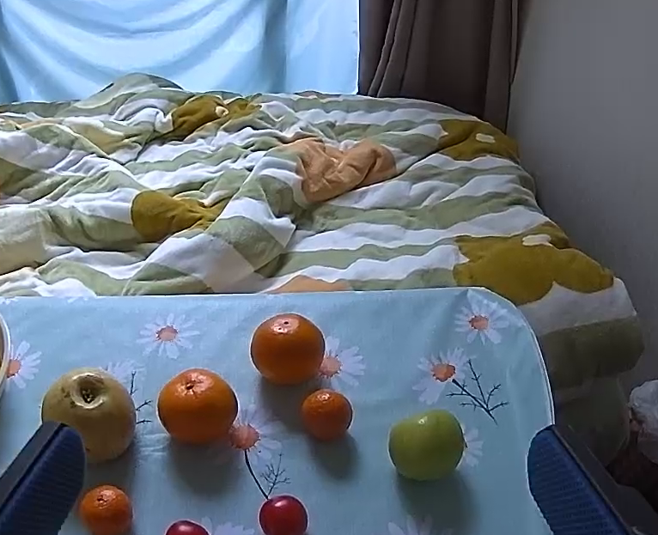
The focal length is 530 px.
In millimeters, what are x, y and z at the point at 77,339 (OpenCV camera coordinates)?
(-231, 66, 445)

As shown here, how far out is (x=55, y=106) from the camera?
52.43 inches

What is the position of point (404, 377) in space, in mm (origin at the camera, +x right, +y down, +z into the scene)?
(63, 92, 433)

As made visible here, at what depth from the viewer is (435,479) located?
14.07 inches

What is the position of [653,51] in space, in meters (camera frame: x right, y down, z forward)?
(0.594, -0.393, 0.772)

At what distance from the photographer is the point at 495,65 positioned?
1.373 meters

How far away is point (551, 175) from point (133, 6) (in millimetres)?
1285

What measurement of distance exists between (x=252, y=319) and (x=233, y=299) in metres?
0.035

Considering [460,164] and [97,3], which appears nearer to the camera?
[460,164]

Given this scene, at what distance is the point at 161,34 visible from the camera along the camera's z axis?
1.456 metres

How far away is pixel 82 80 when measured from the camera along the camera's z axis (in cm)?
149.2

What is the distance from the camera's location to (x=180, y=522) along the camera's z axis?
11.83 inches

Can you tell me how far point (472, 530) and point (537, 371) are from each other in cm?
14.5

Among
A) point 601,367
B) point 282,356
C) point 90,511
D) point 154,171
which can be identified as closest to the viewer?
point 90,511

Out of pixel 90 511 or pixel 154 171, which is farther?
pixel 154 171

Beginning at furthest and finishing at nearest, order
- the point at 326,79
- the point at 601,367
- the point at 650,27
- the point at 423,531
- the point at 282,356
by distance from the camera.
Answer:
the point at 326,79, the point at 650,27, the point at 601,367, the point at 282,356, the point at 423,531

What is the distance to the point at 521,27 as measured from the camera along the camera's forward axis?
1.273 metres

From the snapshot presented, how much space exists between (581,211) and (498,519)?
3.048 feet

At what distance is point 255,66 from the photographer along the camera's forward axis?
61.51 inches

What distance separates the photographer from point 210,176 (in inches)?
40.84

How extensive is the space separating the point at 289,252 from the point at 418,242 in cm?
21.7

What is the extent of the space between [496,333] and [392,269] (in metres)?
0.309

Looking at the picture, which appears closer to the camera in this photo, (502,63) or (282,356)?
(282,356)
